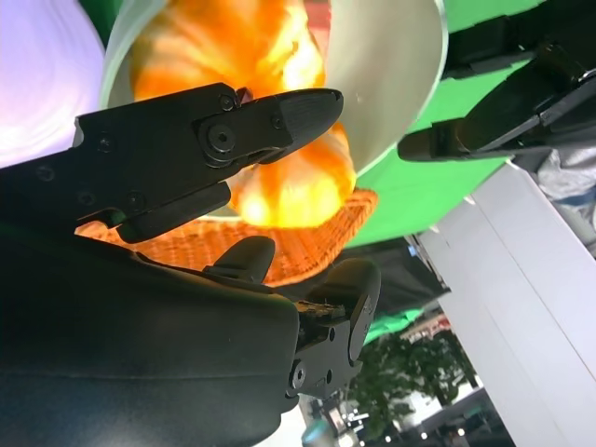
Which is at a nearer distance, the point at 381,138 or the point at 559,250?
the point at 381,138

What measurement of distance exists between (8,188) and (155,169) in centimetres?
2.4

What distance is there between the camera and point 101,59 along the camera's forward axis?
21.3 cm

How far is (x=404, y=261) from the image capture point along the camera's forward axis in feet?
3.901

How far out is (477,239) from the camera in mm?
2520

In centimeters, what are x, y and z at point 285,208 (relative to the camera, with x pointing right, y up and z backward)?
(-1.1, 0.9, -22.3)

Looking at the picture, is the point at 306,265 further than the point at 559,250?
No

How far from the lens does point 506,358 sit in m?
2.360

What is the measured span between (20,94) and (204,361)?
9.72 inches

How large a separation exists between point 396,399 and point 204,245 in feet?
14.318

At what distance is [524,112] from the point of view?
160 millimetres

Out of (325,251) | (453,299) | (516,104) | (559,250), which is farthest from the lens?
(453,299)

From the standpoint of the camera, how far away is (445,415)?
171.88 inches

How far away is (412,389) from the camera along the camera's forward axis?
4.212 meters

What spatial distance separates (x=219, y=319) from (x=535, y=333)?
8.768 ft

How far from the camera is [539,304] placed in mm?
2185

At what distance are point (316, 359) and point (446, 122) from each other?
196mm

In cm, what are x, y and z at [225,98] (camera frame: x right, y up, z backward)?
(-1.8, 2.9, -8.3)

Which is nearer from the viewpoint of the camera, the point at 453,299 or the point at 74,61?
the point at 74,61

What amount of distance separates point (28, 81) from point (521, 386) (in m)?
2.821

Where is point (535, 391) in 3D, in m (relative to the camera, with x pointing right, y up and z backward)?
(1.437, -1.046, -2.213)

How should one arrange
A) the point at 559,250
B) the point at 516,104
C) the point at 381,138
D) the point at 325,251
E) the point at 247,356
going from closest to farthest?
the point at 247,356
the point at 516,104
the point at 381,138
the point at 325,251
the point at 559,250

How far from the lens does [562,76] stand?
15.0cm
